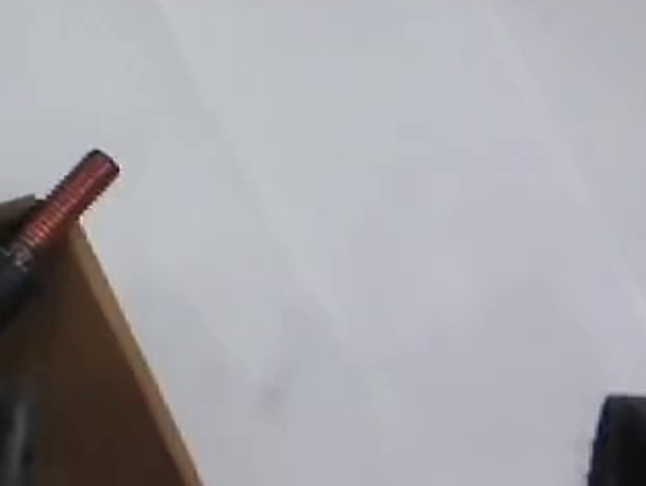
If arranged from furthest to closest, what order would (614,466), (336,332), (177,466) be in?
(336,332), (177,466), (614,466)

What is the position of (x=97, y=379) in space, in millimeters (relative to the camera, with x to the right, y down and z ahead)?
(-52, 31, 233)

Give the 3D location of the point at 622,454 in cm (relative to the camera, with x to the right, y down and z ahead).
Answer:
(3.2, 2.2, 11.1)

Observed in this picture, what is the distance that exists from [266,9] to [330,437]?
19.9cm

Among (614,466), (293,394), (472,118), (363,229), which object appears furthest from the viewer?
(472,118)

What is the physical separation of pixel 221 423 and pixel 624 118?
45.6 cm

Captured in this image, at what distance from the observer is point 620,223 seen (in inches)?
27.52

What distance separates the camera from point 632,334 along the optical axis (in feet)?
2.232

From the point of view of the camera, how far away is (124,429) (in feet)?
0.763

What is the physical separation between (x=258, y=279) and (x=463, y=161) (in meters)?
0.240

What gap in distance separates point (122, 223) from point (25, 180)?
36 millimetres

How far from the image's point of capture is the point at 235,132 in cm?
38.8

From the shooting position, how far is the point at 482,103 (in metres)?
0.633

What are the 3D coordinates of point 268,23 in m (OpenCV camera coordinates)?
(-0.024, -0.098, 0.448)

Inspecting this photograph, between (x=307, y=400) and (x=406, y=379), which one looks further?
(x=406, y=379)

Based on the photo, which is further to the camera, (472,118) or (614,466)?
(472,118)

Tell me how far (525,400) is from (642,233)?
0.238 meters

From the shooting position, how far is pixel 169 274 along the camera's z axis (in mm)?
321

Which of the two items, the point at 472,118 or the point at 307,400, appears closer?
the point at 307,400

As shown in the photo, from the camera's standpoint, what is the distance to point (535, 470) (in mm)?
483

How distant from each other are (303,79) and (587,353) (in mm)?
260

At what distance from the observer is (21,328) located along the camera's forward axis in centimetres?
23.8

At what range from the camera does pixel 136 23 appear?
14.18 inches
